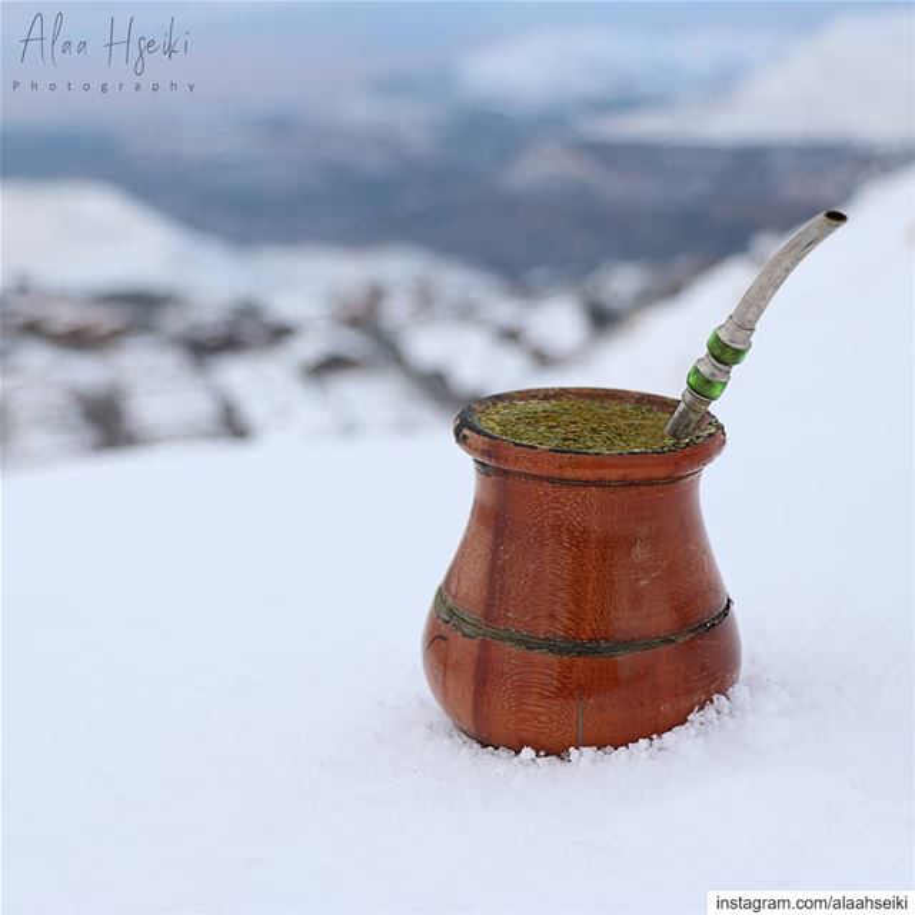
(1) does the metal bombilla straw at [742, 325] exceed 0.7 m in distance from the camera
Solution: No.
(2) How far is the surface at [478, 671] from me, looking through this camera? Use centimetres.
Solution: That's 46.5 cm.
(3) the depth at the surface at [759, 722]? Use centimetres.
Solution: The surface at [759, 722] sits about 47.5 cm away.
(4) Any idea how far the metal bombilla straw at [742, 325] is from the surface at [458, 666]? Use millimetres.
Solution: I'd say 123 mm.
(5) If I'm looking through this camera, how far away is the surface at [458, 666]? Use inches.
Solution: Around 18.5 in.
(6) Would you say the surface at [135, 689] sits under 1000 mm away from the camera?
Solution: Yes.
